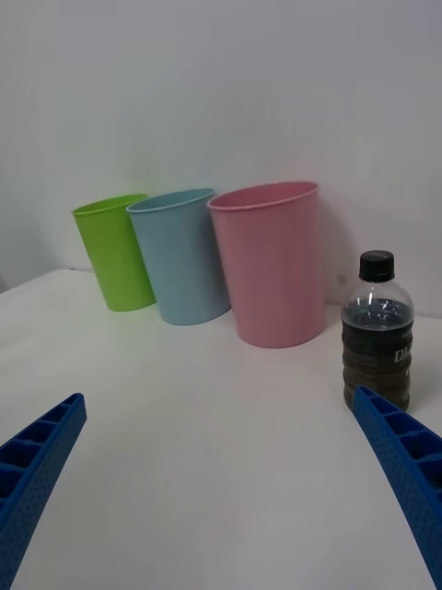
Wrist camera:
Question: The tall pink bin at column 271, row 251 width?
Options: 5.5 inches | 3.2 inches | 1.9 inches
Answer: 5.5 inches

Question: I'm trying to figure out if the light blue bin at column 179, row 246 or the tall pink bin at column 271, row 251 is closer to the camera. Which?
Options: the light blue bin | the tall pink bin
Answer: the tall pink bin

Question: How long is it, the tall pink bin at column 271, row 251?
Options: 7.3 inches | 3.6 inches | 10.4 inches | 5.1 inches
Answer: 10.4 inches

